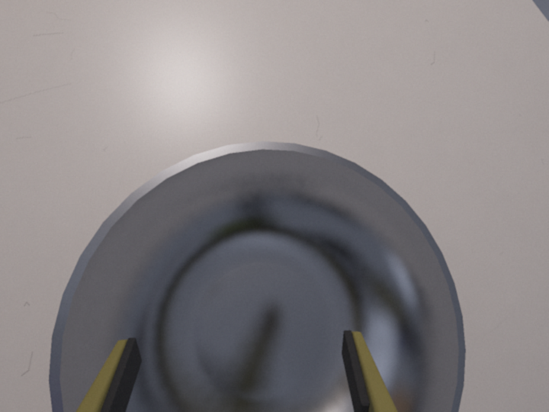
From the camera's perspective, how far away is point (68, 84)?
168 mm

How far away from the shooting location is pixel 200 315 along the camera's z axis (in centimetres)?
16.0

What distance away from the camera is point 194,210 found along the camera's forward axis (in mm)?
154

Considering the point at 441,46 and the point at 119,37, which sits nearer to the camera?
the point at 119,37

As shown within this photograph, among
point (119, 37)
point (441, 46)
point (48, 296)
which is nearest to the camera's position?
point (48, 296)

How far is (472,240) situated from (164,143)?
159 millimetres

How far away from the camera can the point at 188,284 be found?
16.1 centimetres

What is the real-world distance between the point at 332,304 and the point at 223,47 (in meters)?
0.13

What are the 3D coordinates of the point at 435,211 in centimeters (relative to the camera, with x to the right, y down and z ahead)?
(8.2, 0.3, 19.8)

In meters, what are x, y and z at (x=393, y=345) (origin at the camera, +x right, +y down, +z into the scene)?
(0.050, 0.059, 0.165)

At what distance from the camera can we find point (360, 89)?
19.9 centimetres

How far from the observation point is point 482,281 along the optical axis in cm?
19.7

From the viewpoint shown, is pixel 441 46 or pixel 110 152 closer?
pixel 110 152

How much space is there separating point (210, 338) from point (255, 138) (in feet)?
0.30

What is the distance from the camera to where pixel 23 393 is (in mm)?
146

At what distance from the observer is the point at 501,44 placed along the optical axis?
225 mm
